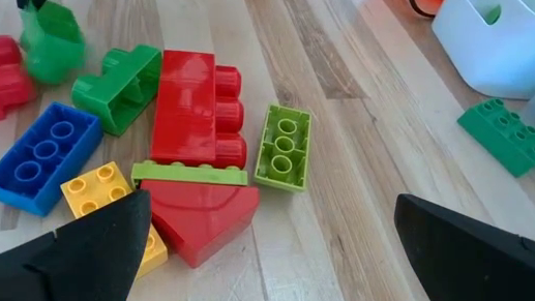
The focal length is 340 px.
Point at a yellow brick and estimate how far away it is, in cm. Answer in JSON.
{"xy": [99, 187], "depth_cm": 18.6}
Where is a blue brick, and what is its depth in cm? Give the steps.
Pixel: (47, 157)
Edge pixels: (7, 204), (90, 113)
Span in pixels = √((90 - 7)² + (204 - 113)²) = 123 px
Actual span ≈ 6.8 cm
Distance = focal length × actual span / span in pixels = 340 × 6.8 / 123 = 18.8 cm
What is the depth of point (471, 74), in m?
0.322
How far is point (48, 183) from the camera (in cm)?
18.1
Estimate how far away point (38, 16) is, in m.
0.230
